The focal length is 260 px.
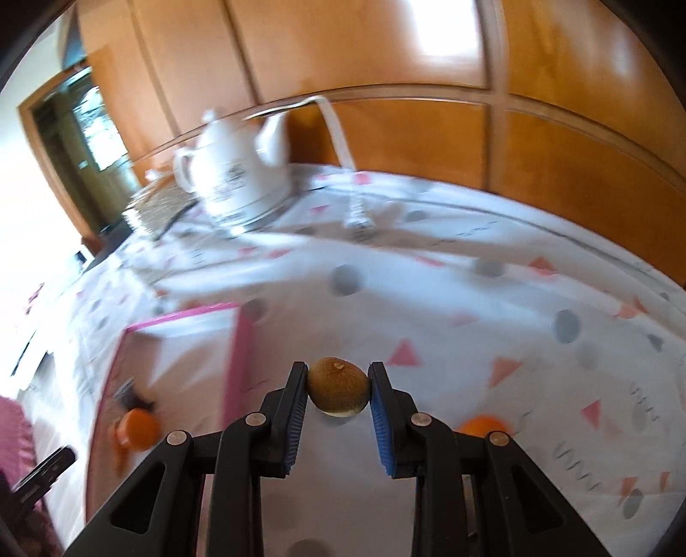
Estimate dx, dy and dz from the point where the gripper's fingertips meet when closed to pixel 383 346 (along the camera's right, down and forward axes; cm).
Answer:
(3.7, 0.2, 7.9)

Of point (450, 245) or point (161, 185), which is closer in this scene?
point (450, 245)

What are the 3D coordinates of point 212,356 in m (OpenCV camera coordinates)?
(-0.120, 0.057, 0.232)

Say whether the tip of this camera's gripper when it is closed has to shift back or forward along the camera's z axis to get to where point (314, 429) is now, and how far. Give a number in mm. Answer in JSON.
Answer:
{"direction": "forward", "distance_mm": 45}

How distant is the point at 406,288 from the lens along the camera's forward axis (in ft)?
0.759

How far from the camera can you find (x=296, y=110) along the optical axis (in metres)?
0.340

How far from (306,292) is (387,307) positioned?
8.1 centimetres

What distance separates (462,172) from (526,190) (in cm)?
8.9

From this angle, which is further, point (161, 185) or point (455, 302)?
point (161, 185)

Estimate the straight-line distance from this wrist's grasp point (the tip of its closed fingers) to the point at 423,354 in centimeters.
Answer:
9.7

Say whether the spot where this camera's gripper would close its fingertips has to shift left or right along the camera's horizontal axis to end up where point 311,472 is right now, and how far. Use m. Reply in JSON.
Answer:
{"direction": "left", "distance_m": 0.019}

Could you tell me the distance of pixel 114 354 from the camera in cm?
22.8

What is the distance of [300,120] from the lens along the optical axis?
1.158 feet

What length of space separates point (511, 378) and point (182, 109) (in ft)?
2.652

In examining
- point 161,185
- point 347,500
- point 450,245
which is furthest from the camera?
point 161,185

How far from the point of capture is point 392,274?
9.30 inches

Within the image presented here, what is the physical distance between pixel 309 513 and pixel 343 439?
0.061 metres

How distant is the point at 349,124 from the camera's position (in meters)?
0.319

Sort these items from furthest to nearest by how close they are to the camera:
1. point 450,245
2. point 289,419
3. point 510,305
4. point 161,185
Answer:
1. point 161,185
2. point 450,245
3. point 510,305
4. point 289,419

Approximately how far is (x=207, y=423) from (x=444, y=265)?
24.9 cm

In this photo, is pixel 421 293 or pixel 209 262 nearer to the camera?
pixel 421 293

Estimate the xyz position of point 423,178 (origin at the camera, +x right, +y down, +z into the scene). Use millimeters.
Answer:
(120, -165, 323)

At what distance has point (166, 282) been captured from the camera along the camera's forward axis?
1.104ft

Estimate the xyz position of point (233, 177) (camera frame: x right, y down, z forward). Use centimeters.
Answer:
(-13.9, -16.4, 31.1)

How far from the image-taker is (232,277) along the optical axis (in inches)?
11.48

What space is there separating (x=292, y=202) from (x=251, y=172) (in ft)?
0.300

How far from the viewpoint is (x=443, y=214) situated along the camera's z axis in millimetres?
293
